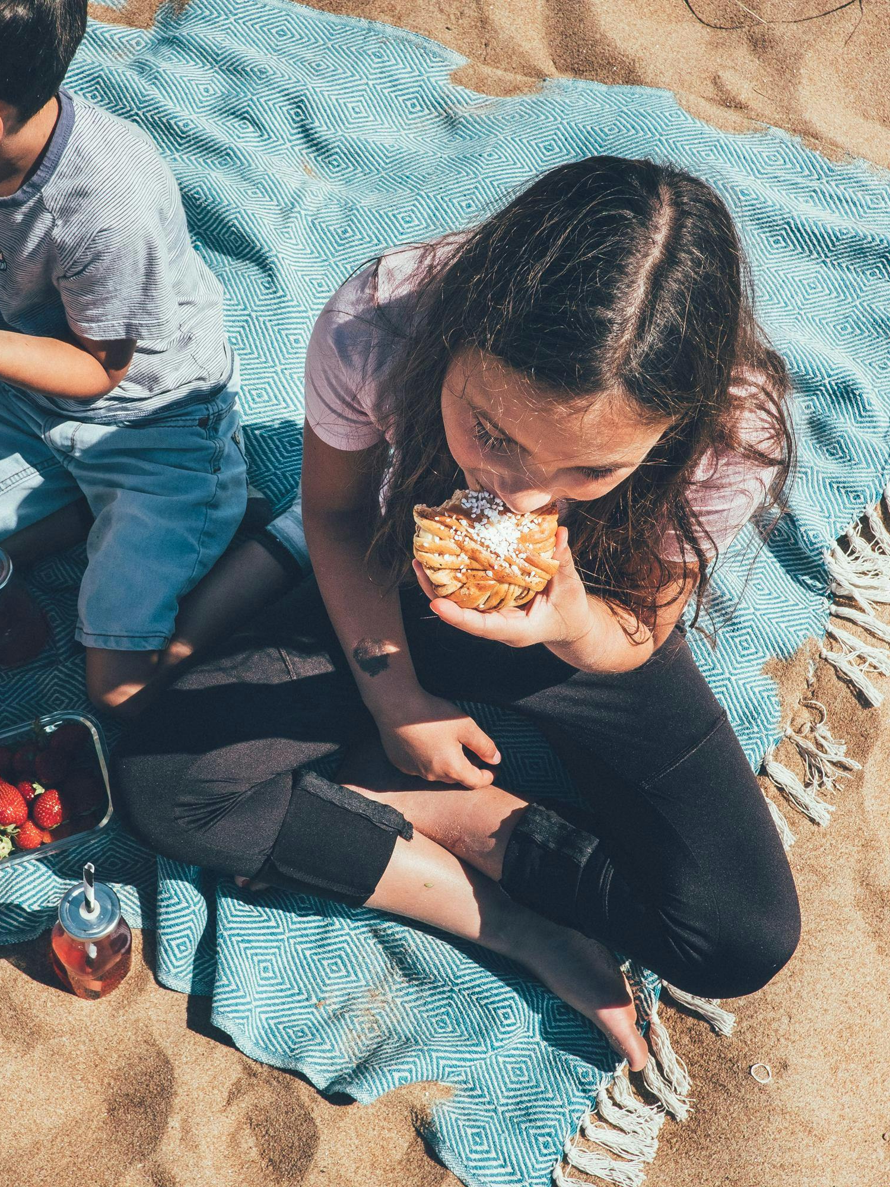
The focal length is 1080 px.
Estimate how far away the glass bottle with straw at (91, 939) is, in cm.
244.1
